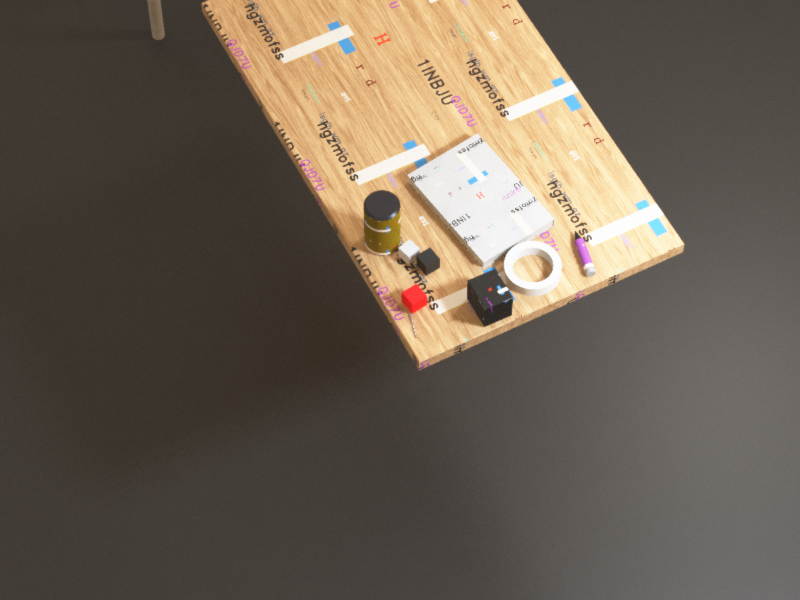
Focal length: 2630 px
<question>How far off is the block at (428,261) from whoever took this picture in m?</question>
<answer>4.74</answer>
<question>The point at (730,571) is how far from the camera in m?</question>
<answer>5.15</answer>
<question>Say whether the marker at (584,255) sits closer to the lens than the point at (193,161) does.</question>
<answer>yes</answer>
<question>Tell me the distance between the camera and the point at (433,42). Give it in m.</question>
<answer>5.04</answer>
